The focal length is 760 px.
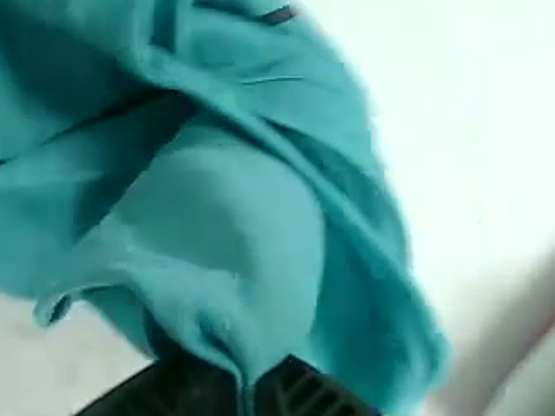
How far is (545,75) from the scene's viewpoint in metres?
0.30

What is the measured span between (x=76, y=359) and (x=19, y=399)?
0.02 meters

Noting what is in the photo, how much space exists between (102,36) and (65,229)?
6.0cm

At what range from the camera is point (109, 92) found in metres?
0.24

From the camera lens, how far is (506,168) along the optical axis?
291 millimetres

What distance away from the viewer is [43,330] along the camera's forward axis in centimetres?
25.7

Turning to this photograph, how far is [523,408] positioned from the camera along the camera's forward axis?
25.4 cm

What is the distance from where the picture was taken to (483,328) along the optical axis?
0.929 ft

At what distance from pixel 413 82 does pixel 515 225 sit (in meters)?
0.07

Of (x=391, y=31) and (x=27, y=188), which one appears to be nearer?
(x=27, y=188)

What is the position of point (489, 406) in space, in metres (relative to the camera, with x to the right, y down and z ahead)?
(0.079, 0.074, 0.281)

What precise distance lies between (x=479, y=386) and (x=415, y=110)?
10.6 cm

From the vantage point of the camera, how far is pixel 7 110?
9.30 inches

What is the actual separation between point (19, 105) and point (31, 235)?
40mm

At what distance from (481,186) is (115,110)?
0.454 feet

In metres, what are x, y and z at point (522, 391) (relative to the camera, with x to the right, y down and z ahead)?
(0.083, 0.063, 0.257)

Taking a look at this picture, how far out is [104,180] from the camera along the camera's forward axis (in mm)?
239

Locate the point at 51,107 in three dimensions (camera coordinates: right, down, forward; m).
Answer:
(-0.070, -0.031, 0.238)

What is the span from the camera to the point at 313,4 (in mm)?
285
